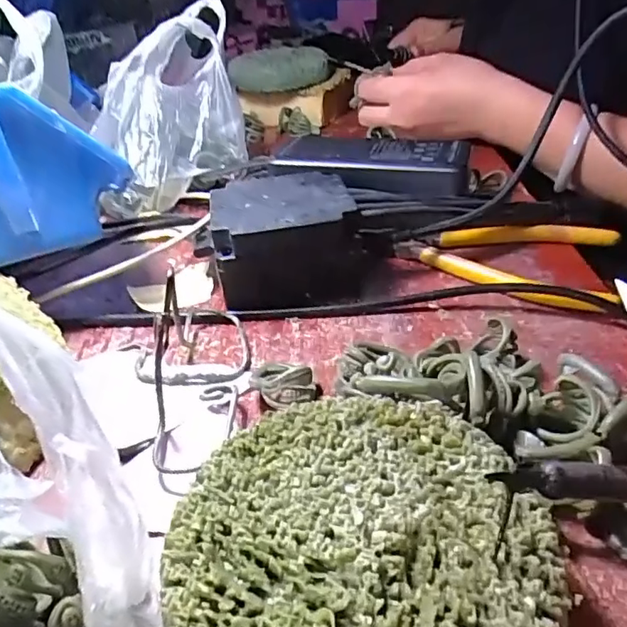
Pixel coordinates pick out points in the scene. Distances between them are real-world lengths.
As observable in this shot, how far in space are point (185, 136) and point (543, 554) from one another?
1.221 ft

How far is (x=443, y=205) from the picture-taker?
0.33m

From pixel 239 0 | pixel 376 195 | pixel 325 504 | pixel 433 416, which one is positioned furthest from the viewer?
pixel 239 0

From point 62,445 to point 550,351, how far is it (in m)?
0.22

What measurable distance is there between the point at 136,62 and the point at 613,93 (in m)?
0.35

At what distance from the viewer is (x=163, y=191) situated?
408 millimetres

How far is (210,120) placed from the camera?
42.7 cm

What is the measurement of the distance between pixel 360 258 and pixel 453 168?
9.0 centimetres

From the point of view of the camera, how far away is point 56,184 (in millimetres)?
280

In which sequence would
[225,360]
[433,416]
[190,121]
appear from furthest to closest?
[190,121]
[225,360]
[433,416]

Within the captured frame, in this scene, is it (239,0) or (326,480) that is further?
(239,0)

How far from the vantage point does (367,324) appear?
292mm

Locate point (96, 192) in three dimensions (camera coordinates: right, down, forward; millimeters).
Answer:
(-112, -62, 287)

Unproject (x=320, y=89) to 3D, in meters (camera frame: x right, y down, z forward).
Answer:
(0.008, -0.227, 0.565)

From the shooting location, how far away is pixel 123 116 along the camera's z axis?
1.301 ft

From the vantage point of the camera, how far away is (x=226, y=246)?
0.29 m

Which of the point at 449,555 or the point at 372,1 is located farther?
the point at 372,1

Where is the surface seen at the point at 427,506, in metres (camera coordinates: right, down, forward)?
(0.030, 0.051, 0.147)

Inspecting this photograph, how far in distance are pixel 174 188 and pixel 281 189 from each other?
12.1 centimetres

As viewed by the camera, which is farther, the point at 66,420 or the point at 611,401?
the point at 611,401

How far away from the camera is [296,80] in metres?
0.56

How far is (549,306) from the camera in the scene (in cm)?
29.0

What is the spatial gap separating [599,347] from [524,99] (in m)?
0.27
